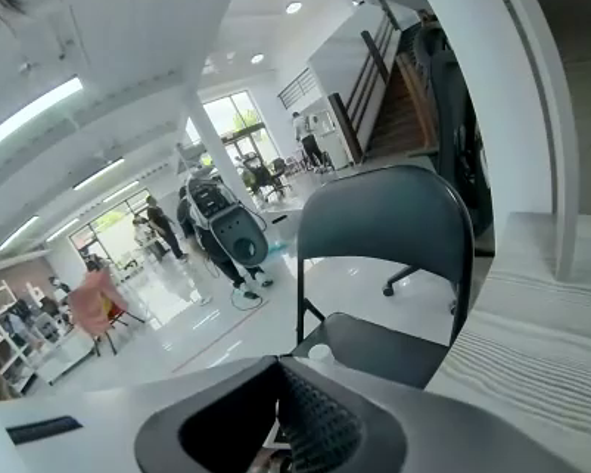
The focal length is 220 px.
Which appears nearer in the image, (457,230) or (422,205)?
(457,230)

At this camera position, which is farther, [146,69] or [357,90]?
[357,90]

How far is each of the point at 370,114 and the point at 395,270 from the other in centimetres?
375.8

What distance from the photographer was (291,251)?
7.718 ft

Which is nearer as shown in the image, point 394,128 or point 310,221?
point 310,221

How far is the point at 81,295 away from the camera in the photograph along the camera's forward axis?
5.547 feet

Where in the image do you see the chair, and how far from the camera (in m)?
[385, 347], 0.491 m

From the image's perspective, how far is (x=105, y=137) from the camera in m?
2.651

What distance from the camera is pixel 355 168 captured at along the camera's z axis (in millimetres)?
3694

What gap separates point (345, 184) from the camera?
48.7 centimetres

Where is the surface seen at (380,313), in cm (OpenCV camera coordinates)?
(44.8, 39.6, 109.1)

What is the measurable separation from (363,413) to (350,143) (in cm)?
415.7

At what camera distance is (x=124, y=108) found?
232.9cm

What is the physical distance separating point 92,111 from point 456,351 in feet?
12.400

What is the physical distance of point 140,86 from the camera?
7.652ft

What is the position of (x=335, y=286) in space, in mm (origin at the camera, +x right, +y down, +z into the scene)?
(271, 338, 1475)

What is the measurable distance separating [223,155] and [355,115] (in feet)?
8.206

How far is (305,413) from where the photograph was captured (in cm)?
7.9
